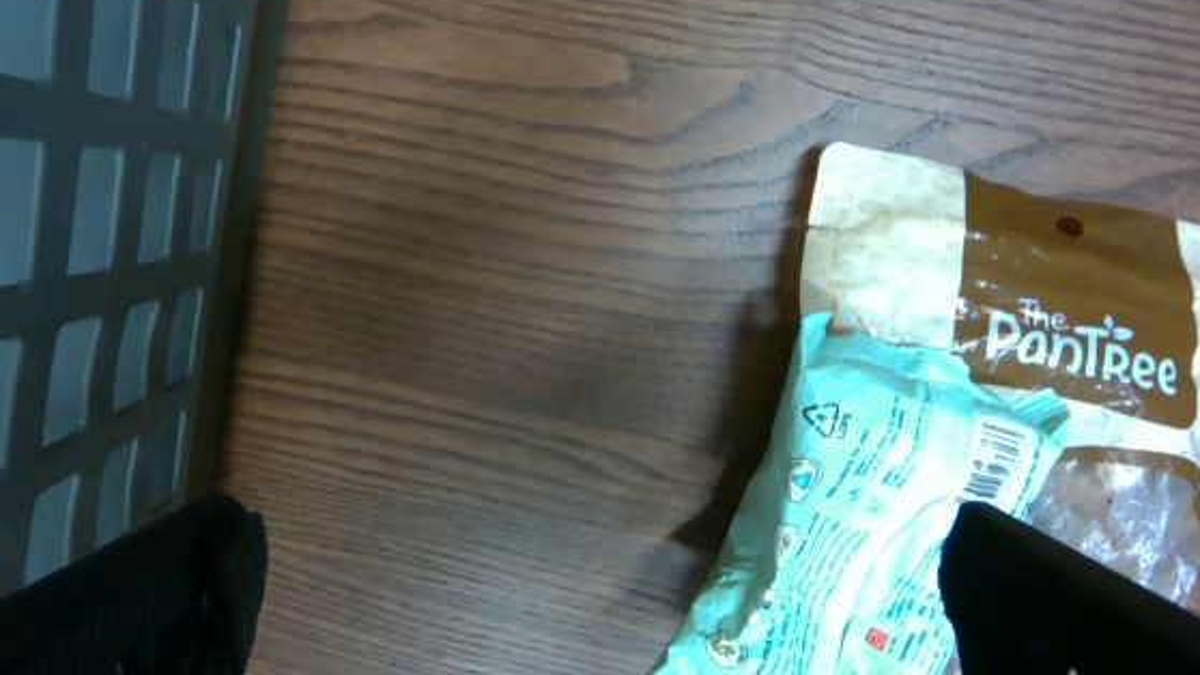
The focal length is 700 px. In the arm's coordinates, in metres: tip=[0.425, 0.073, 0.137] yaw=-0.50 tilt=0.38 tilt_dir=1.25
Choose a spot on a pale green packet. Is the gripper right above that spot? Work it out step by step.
Pale green packet: pixel (897, 441)
Spot straight below the gripper: (612, 353)
Offset right in the image: about 0.076 m
Offset up in the image: about -0.012 m
Image right, in the arm's axes = (cos(yaw), sin(yaw)) = (cos(-0.50), sin(-0.50)) = (0.878, -0.479)
Image up, in the arm's axes = (-sin(yaw), cos(yaw)) = (0.479, 0.878)
Move = offset right * image right + offset up * image up = 0.076 * (0.878, -0.479) + (-0.012) * (0.479, 0.878) = (0.061, -0.047) m
Goal = tip + move = (0.425, 0.073) + (0.061, -0.047) = (0.486, 0.026) m
Distance to move = sqrt(0.061^2 + (-0.047)^2) = 0.077 m
Lined up (within 0.02 m)? 0.077 >= 0.02, so no
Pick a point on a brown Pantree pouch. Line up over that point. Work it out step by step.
Brown Pantree pouch: pixel (1093, 299)
Spot straight below the gripper: (612, 353)
Offset right in the image: about 0.136 m
Offset up in the image: about 0.024 m
Image right, in the arm's axes = (cos(yaw), sin(yaw)) = (cos(-0.50), sin(-0.50)) = (0.878, -0.479)
Image up, in the arm's axes = (-sin(yaw), cos(yaw)) = (0.479, 0.878)
Move = offset right * image right + offset up * image up = 0.136 * (0.878, -0.479) + 0.024 * (0.479, 0.878) = (0.131, -0.044) m
Goal = tip + move = (0.425, 0.073) + (0.131, -0.044) = (0.556, 0.029) m
Distance to move = sqrt(0.131^2 + (-0.044)^2) = 0.138 m
Lined up already (within 0.02 m)? 0.138 >= 0.02, so no
